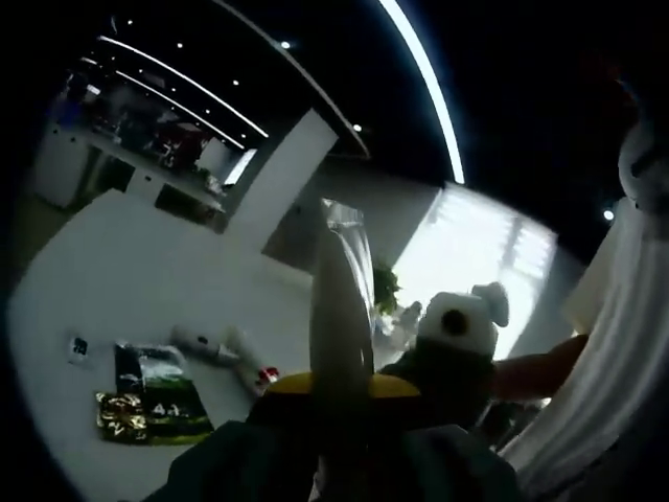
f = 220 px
- Please determine whether the surface at (477, 121) is closer to the camera than the surface at (440, 261).
= Yes.
- Along the viewing direction, how far away is the surface at (314, 115)? [m] Round it.
= 2.4
- The surface at (264, 345) or the surface at (471, 245): which one is nearer the camera?
= surface at (264, 345)
- In this picture, how far from the camera is the surface at (257, 242)? [m] Round it.
= 2.8
- Using depth, how far is the surface at (477, 121) from the surface at (440, 261)? [m] Round it.
= 1.6
